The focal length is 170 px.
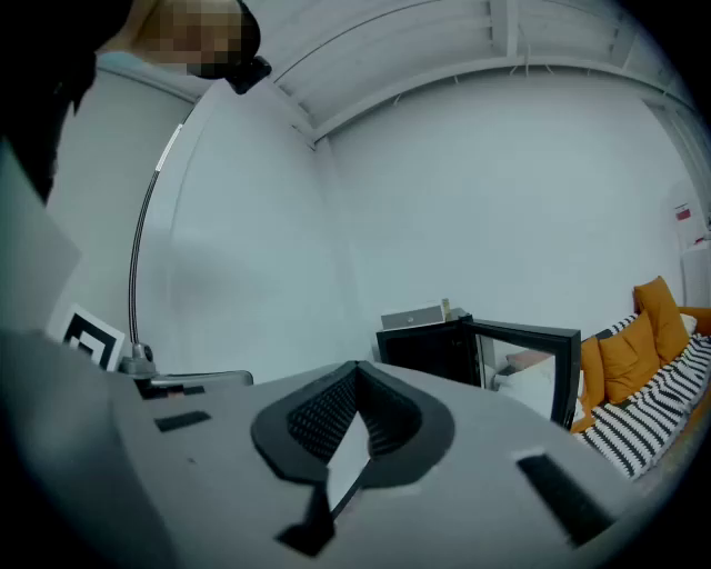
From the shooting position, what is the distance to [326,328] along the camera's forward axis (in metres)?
0.970

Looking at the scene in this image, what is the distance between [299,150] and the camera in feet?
4.031

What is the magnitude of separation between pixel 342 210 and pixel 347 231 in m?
0.191

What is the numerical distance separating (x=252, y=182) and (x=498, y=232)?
55.44 inches

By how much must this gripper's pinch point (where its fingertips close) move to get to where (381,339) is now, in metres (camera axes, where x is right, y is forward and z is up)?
(0.113, 0.571, -0.195)

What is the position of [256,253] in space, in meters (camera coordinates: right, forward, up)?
(-0.455, 0.693, 0.121)

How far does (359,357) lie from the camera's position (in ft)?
3.442

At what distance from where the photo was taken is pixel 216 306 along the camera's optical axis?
487mm

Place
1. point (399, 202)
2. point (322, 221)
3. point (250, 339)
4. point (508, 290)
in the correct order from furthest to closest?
point (322, 221) > point (399, 202) > point (508, 290) > point (250, 339)

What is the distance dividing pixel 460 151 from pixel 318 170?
3.920 feet

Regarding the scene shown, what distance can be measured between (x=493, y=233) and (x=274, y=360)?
1.306 metres

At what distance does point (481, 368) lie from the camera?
1.443 feet

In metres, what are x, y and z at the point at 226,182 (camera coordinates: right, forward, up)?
(-0.611, 0.605, 0.458)

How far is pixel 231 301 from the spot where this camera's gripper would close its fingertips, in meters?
0.635

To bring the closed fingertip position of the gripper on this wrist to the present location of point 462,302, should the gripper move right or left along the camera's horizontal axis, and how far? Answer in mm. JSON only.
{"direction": "right", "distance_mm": 613}

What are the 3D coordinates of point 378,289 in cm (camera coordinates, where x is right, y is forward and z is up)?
(14.2, 107.3, -5.8)

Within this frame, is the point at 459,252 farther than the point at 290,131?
No

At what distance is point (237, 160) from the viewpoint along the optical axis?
2.202 feet

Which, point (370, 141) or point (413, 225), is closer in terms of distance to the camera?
point (413, 225)

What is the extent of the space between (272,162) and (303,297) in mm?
913

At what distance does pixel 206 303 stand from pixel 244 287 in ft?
0.562

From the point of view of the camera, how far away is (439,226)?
94.4 centimetres

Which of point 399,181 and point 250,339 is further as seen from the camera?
point 399,181

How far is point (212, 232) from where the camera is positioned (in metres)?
0.527

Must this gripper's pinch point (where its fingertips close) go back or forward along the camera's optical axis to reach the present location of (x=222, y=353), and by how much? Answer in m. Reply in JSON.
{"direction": "forward", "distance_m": 0.350}

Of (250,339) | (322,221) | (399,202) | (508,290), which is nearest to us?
(250,339)

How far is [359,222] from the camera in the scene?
117.9 cm
